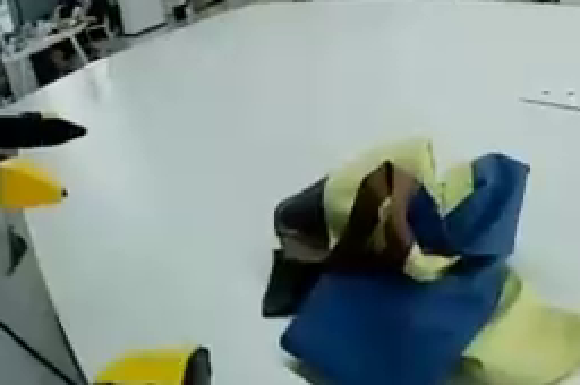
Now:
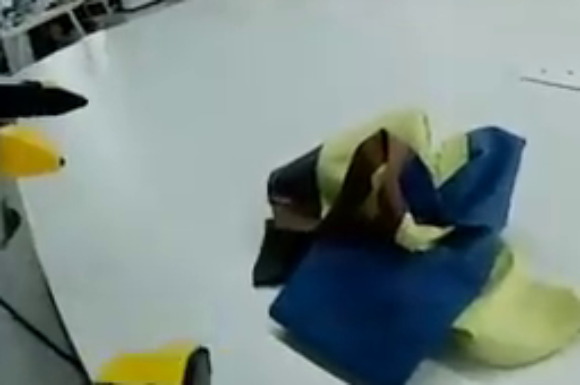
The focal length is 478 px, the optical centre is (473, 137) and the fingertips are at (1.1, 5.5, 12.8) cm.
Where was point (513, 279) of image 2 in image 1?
[520, 306]
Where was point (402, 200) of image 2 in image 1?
[409, 231]
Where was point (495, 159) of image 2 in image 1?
[499, 188]
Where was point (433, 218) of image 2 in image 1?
[440, 248]
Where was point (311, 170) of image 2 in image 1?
[318, 203]
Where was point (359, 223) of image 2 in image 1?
[367, 254]
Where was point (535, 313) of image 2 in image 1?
[543, 339]
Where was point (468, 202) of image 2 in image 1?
[474, 232]
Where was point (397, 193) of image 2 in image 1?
[404, 225]
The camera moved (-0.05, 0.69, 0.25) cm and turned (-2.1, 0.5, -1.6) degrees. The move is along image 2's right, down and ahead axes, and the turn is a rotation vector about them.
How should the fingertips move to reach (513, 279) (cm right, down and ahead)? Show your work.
Same point in image 1: (520, 306)
Lens distortion: small
With the camera's turn undone = (520, 306) rotated by (2.1, -0.5, 1.6) degrees = (511, 288)
Shift in y = 288 - 279 = 9 px, too small to triangulate
Depth: about 27.9 cm
Right of the camera: about 2.4 cm
Down from the camera: about 8.6 cm
From the fingertips = (right, down, depth) - fingertips = (2.4, 8.6, 27.9) - (1.1, 5.5, 12.8) = (1.3, 3.1, 15.1) cm
Between the fingers? no
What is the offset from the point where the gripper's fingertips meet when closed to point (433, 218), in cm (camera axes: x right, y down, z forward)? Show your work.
Same point in image 1: (440, 248)
Lens distortion: too large to triangulate
Depth: about 27.4 cm
Right of the camera = (x - centre x) * depth / focal length = (433 - 473) * 27.4 / 478 = -2.3 cm
Down from the camera = (y - centre y) * depth / focal length = (218 - 137) * 27.4 / 478 = 4.6 cm
From the fingertips = (right, down, depth) - fingertips = (-2.3, 4.6, 27.4) - (1.1, 5.5, 12.8) = (-3.4, -0.9, 14.6) cm
Between the fingers? no
